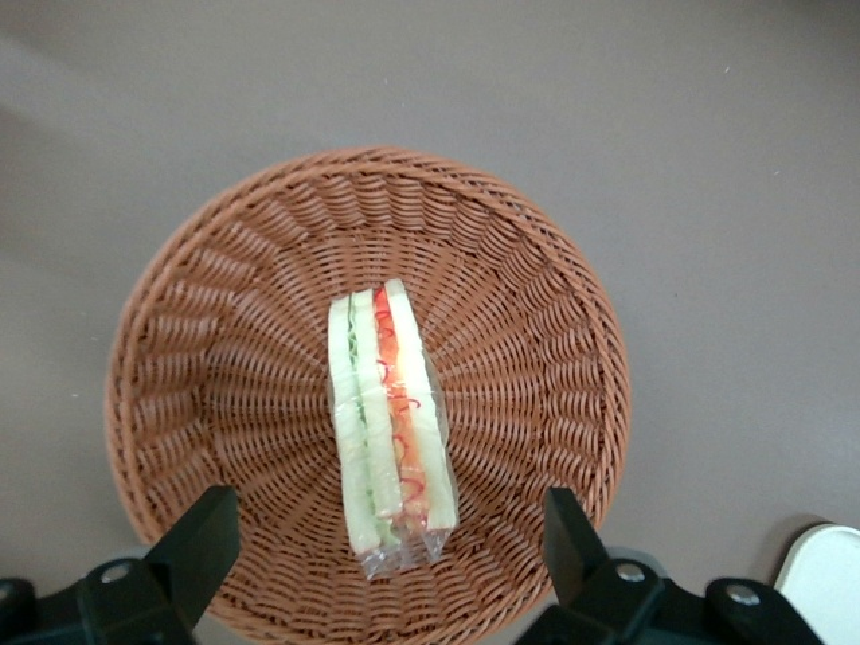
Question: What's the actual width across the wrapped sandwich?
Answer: approximately 5.2 cm

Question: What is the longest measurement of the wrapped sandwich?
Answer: approximately 14.5 cm

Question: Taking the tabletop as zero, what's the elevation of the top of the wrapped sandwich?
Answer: approximately 12.1 cm

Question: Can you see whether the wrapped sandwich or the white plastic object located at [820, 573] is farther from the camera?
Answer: the white plastic object

